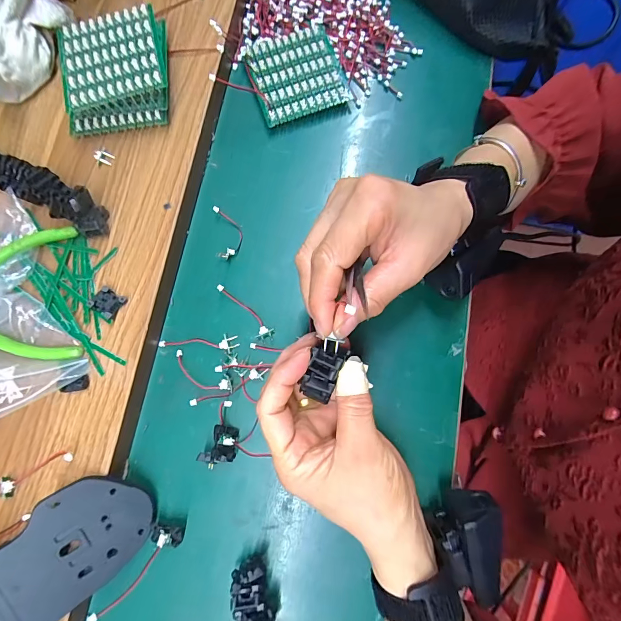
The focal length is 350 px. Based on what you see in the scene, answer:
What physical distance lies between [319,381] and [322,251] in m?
0.076

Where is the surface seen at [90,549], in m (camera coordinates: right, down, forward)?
(-0.153, 0.167, 0.246)

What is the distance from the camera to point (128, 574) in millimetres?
255

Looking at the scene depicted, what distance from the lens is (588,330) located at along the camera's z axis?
25.3 cm

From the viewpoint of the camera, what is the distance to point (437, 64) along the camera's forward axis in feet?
1.105

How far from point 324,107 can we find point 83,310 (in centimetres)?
27.3

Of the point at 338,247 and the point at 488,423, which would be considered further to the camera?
the point at 488,423

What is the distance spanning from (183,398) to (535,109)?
363 millimetres

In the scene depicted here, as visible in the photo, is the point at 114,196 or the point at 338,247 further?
the point at 114,196

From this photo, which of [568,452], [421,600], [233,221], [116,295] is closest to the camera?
[421,600]

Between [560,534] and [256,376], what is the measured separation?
0.763 feet

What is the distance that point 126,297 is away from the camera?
0.920 feet

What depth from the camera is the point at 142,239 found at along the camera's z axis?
28.9 cm

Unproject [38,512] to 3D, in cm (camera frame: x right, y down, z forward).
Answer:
(-18.0, 13.4, 23.4)

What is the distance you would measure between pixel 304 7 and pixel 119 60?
192 mm

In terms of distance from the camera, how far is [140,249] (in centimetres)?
28.8

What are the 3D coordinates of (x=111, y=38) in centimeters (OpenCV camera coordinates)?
(-16.2, -22.2, 28.8)

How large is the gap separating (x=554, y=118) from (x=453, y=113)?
0.087m

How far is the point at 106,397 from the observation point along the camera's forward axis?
0.267 meters

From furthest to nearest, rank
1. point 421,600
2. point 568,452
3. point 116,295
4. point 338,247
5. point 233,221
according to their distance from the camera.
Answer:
point 233,221
point 116,295
point 568,452
point 421,600
point 338,247

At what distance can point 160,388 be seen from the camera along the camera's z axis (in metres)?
0.292

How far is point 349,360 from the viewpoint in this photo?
0.205 m

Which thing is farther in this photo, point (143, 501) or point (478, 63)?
point (478, 63)
